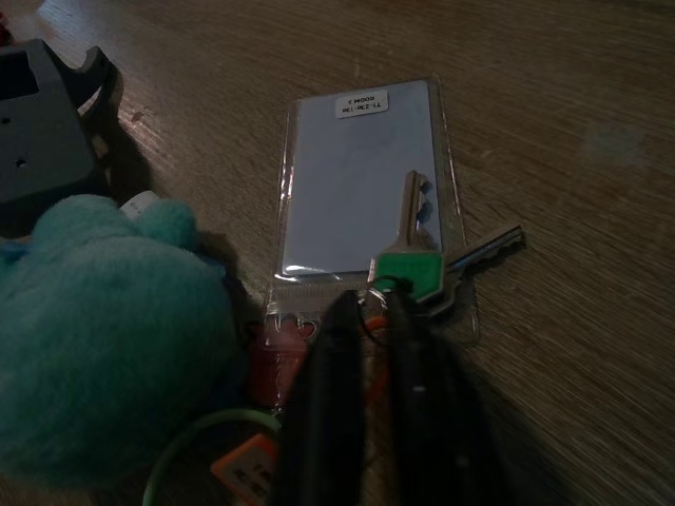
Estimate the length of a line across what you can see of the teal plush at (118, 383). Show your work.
True size ≈ 8.0 cm
Endpoints: (118, 211), (118, 478)
Size in the image = 478 - 211 = 267 px
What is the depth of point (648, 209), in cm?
12.4
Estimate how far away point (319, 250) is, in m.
0.14
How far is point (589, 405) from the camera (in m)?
0.10
